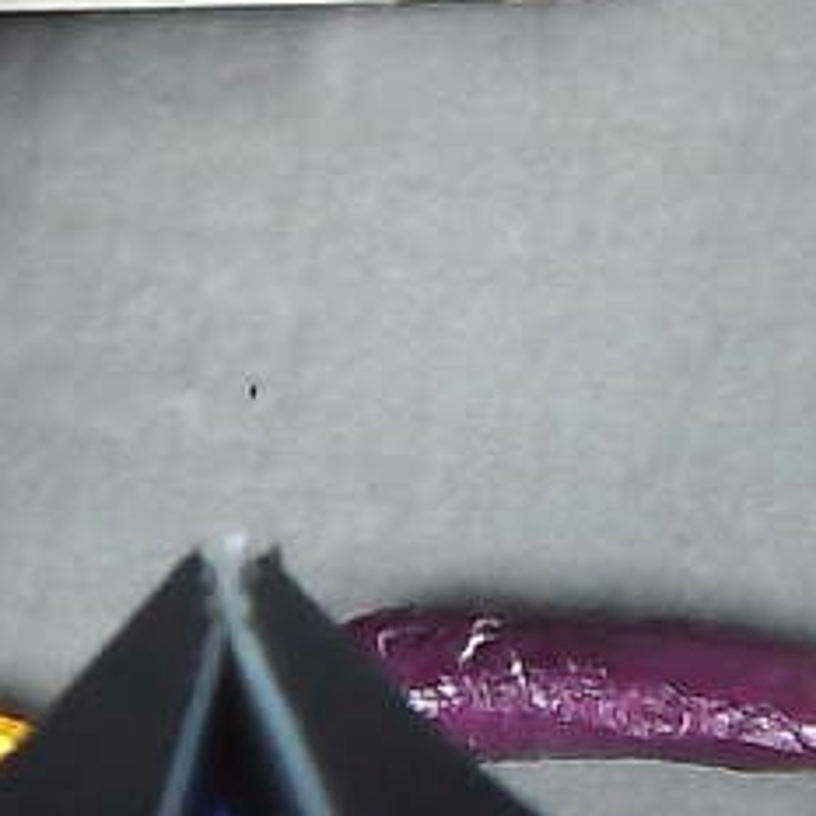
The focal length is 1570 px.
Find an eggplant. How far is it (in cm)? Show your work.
Pixel: (530, 688)
Endpoints: (673, 759), (681, 626)
Size in pixels = √((681 - 673)² + (759 - 626)²) = 133 px
Real size ≈ 3.2 cm
Distance from the camera = focal length · real size / size in pixels = 1570 · 3.2 / 133 = 37.8 cm
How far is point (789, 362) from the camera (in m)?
0.446
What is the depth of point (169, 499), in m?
0.497
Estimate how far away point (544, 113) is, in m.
0.513
